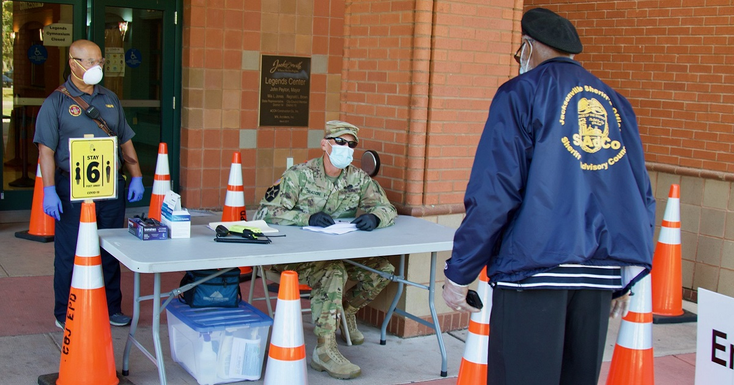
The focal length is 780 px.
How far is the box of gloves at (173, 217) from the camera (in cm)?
437.9
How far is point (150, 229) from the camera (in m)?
4.320
